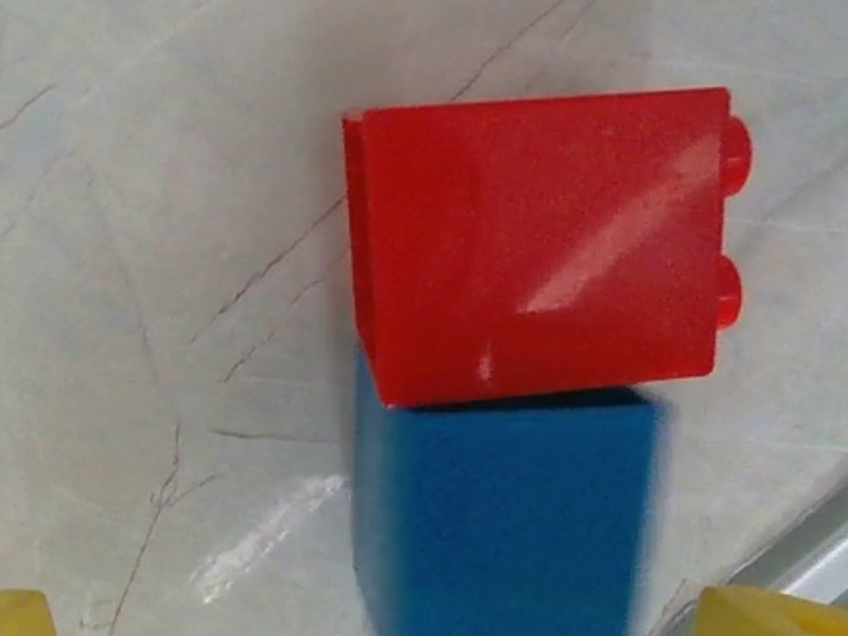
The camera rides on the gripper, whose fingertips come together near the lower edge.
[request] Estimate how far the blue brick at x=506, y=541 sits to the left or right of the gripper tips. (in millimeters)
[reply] Roughly 15 mm to the right.
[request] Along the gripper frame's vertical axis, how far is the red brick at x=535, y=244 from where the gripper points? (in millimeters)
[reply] The gripper should go 45 mm up.
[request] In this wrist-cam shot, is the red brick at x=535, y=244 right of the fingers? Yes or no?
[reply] yes
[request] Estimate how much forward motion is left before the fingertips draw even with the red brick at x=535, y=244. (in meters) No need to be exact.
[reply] Approx. 0.01 m.
